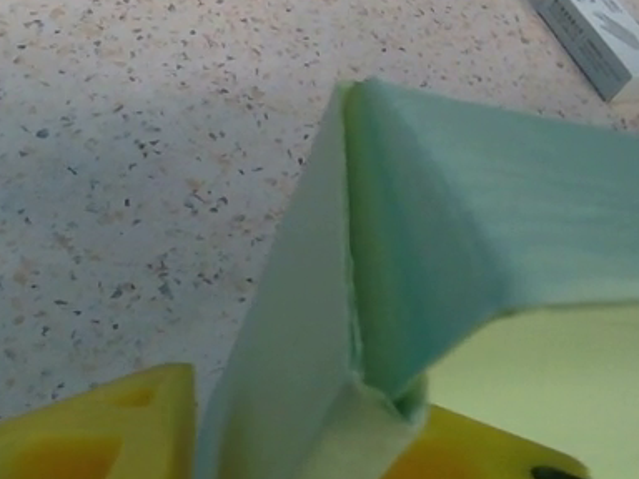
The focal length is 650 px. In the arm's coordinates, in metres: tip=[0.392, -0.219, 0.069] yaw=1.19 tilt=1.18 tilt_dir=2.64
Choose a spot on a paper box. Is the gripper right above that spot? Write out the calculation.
Paper box: at (481, 212)
Going straight down, the gripper lands at: (240, 398)
Offset right in the image ≈ 0.010 m
Offset up in the image ≈ 0.003 m
Image right, in the arm's axes = (cos(yaw), sin(yaw)) = (cos(1.19), sin(1.19)) = (0.372, 0.928)
Image up, in the arm's axes = (-sin(yaw), cos(yaw)) = (-0.928, 0.372)
Move = offset right × image right + offset up × image up = 0.010 × (0.372, 0.928) + 0.003 × (-0.928, 0.372) = (0.001, 0.010) m
Target = tip + move = (0.392, -0.219) + (0.001, 0.010) = (0.393, -0.209) m
Distance to move = √(0.001² + 0.010²) = 0.010 m
Lined up (within 0.02 m)? 0.010 < 0.02, so yes
